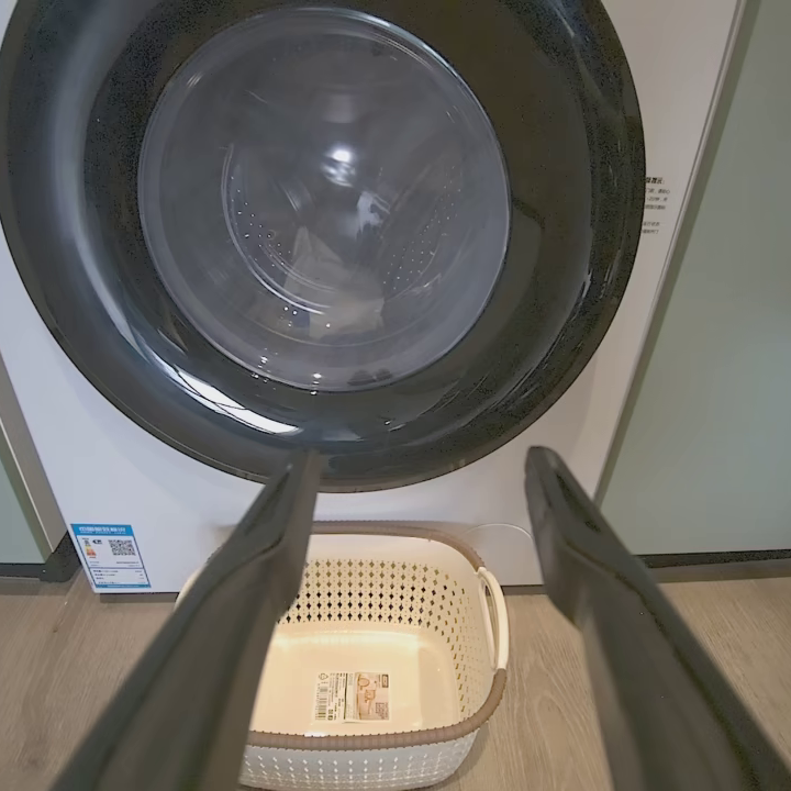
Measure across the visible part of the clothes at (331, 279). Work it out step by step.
Physical size: about 8.3 cm
Edges: (324, 242), (341, 333)
Apparent size = sqrt((341 - 324)^2 + (333 - 242)^2) = 93 px
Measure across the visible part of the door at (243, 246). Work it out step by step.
Physical size: about 47.9 cm
Edges: (9, 246), (636, 246)
Apparent size = 636 - 9 = 627 px
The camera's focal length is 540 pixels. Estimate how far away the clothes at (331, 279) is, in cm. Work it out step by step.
Distance = focal length * physical size / apparent size = 540 * 8.3 / 93 = 48.2 cm
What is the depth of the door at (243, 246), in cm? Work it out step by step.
Distance = focal length * physical size / apparent size = 540 * 47.9 / 627 = 41.3 cm
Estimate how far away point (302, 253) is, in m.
0.468
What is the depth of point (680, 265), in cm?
47.8
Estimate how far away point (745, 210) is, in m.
0.456
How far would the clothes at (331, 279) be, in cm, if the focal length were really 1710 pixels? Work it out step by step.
Distance = focal length * physical size / apparent size = 1710 * 8.3 / 93 = 152.6 cm
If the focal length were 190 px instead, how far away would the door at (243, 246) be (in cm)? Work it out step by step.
Distance = focal length * physical size / apparent size = 190 * 47.9 / 627 = 14.5 cm
